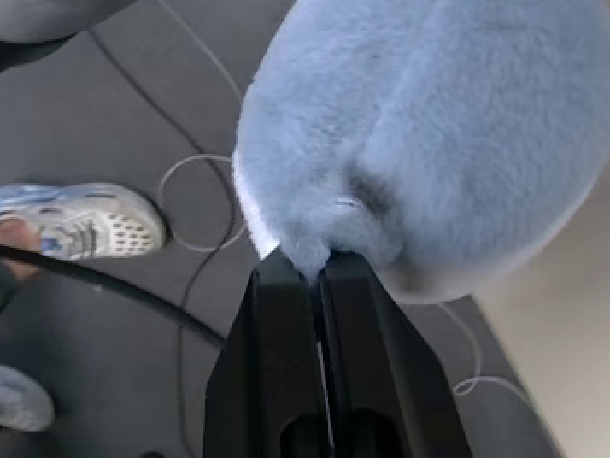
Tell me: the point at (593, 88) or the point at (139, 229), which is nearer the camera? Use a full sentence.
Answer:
Between the point at (593, 88) and the point at (139, 229), the one closer to the camera is the point at (593, 88).
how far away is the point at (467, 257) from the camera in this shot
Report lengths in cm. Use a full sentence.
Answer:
The z-distance from the camera to the point at (467, 257) is 15.9 cm.
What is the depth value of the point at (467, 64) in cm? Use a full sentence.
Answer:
From where the picture was taken, the point at (467, 64) is about 15.4 cm away.
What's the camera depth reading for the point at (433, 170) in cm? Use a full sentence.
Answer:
Looking through the camera, the point at (433, 170) is about 15.1 cm away.
